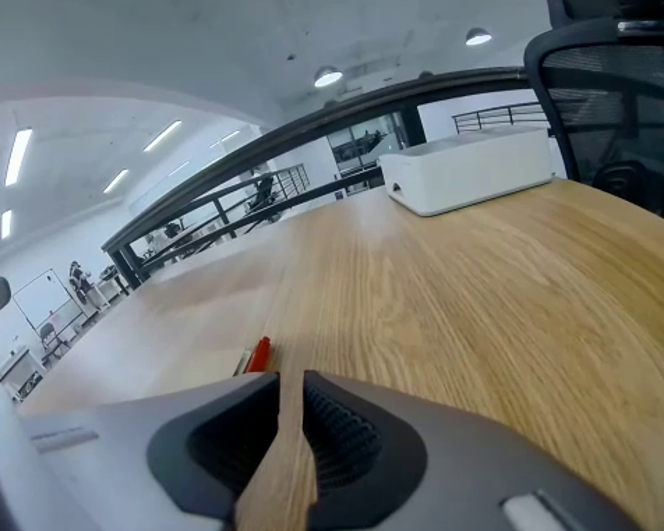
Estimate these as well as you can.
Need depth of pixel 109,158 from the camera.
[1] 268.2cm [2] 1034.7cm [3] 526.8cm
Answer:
1
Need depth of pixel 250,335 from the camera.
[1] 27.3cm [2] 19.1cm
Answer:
2
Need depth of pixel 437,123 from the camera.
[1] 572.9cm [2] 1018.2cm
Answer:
1
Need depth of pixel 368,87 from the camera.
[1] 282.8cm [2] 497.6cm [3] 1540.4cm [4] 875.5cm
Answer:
2
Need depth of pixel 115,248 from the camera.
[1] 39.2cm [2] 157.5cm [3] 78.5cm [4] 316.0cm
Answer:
3
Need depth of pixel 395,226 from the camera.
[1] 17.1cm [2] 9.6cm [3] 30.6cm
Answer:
3
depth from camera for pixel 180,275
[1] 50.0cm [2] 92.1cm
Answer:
1
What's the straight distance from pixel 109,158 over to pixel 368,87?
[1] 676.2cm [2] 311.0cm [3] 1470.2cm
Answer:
1
